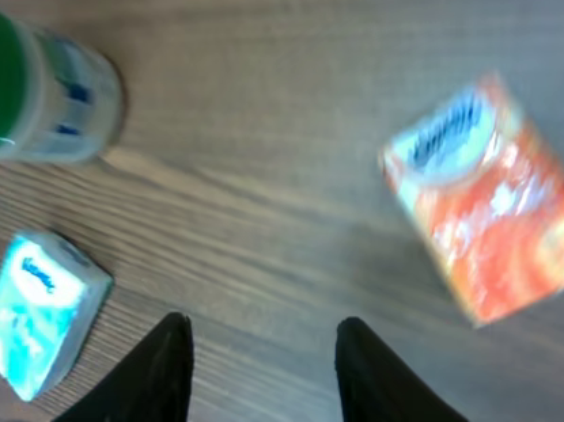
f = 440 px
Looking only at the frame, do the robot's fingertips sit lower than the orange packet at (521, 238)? Yes
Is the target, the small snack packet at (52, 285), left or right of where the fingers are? Left
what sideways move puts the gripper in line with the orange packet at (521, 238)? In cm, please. Right by 8.4 cm
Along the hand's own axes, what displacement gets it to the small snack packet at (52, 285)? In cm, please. Left by 11.1 cm, down by 7.3 cm and forward by 10.9 cm
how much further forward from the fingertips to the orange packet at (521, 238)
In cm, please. 5.2 cm
